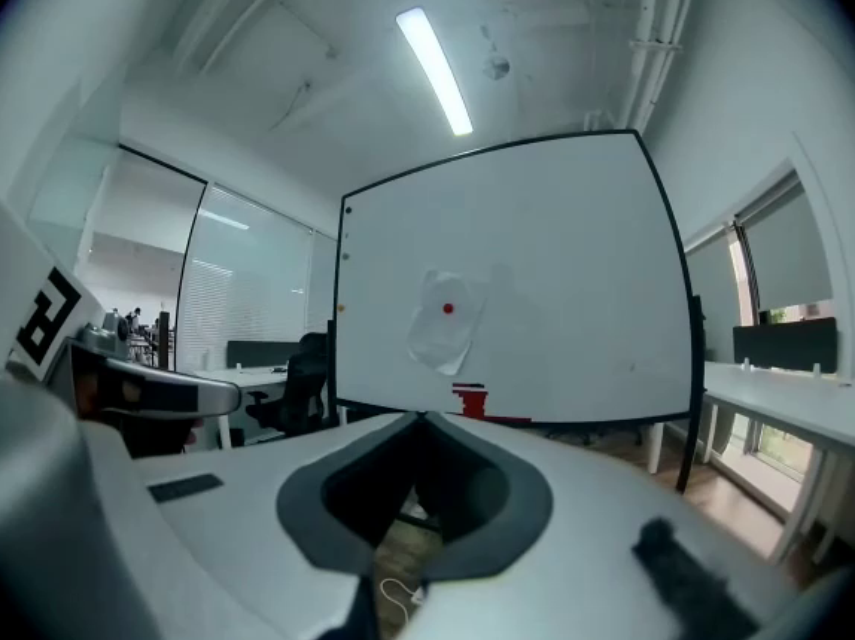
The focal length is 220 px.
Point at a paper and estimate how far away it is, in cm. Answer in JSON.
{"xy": [446, 322], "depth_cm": 67.5}
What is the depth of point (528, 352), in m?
0.565
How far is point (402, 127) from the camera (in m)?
2.360
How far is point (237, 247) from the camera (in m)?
1.706
